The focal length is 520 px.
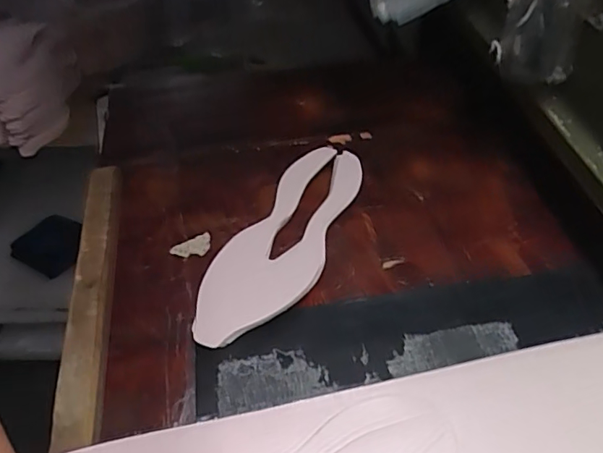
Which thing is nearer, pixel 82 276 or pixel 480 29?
pixel 82 276

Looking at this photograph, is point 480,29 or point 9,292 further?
point 9,292

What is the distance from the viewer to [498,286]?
0.503 meters

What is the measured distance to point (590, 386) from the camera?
41.3 centimetres

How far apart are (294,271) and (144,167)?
26.7cm

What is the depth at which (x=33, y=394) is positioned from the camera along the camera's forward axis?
4.152 ft

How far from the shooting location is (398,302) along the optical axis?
491 millimetres

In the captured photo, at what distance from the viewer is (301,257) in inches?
20.26

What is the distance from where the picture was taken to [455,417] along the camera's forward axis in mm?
391

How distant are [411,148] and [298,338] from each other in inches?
12.08

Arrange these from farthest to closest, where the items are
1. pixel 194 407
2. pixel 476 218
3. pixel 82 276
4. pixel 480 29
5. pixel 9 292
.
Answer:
pixel 9 292, pixel 480 29, pixel 476 218, pixel 82 276, pixel 194 407

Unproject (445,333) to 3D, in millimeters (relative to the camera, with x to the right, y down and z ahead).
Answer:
(130, 97, 469)

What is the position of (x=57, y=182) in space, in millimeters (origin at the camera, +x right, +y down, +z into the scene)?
(-601, -108, 1277)

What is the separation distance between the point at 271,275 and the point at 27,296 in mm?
976

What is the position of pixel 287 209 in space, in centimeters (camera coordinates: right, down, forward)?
(-1.5, -1.9, 56.6)

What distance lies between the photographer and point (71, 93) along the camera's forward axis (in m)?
1.046

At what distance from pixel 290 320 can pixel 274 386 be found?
6.9cm

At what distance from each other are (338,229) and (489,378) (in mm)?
220

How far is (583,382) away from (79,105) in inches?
39.52

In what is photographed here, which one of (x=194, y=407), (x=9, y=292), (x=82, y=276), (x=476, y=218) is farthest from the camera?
(x=9, y=292)

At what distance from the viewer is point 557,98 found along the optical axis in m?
0.556

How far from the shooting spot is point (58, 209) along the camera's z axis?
4.433ft

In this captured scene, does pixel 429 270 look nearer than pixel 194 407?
No
